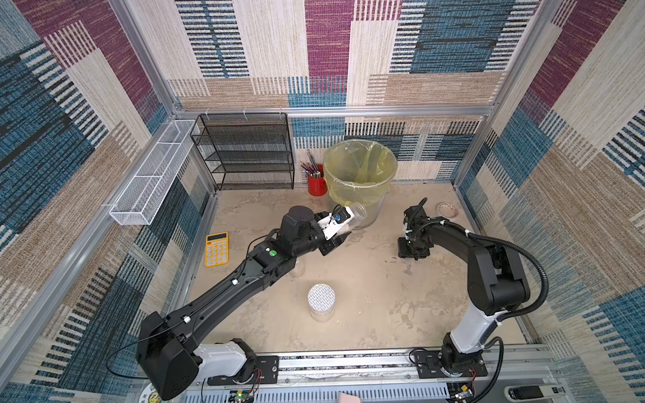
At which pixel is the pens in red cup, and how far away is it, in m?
(314, 172), 1.045 m
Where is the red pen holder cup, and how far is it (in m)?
(317, 188), 1.178 m
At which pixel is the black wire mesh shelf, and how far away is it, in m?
(241, 151), 1.123 m
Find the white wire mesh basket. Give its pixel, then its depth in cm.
(178, 137), 93.4 cm
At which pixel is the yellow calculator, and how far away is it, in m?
(217, 245), 1.009 m
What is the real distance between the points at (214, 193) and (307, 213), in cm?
84.7
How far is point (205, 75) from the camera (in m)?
0.856
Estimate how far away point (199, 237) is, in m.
1.114
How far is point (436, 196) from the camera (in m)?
1.192
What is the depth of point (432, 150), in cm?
114.0
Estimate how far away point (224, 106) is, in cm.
95.0
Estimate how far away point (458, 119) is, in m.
1.017
